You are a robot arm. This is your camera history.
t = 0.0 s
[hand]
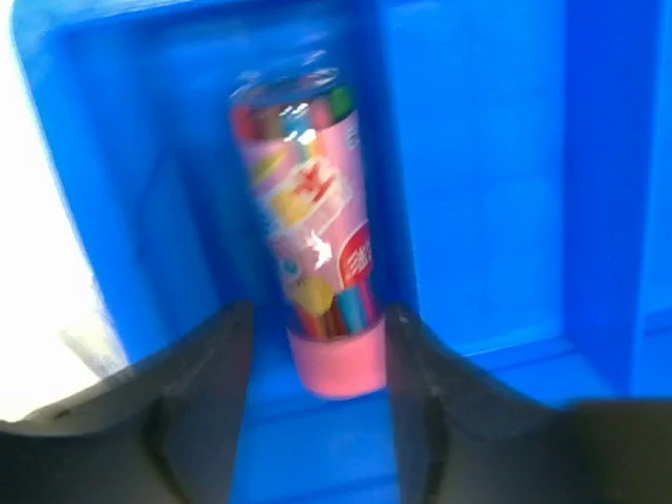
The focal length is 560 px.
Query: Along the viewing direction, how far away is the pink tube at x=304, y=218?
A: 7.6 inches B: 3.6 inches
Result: A: 7.6 inches
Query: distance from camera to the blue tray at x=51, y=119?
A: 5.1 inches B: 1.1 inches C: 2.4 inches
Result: A: 5.1 inches
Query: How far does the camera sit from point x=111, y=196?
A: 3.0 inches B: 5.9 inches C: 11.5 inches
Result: B: 5.9 inches
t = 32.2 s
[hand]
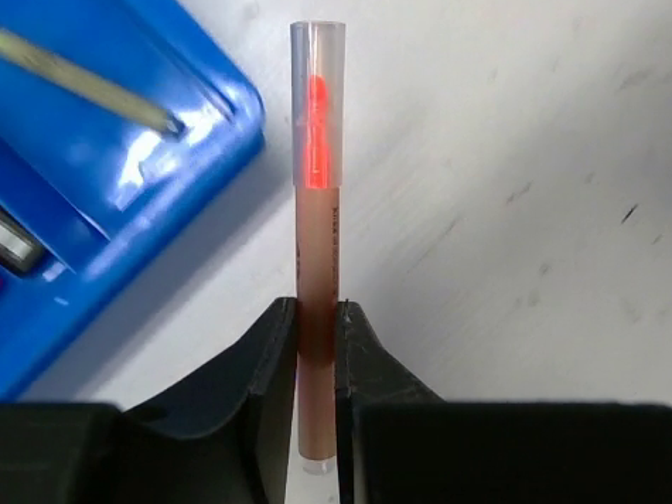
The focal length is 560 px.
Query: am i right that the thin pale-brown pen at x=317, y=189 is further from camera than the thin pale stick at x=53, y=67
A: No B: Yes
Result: A: No
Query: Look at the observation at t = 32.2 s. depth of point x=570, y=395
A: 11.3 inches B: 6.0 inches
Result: A: 11.3 inches
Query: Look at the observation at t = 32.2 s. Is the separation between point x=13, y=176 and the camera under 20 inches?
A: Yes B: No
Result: A: Yes
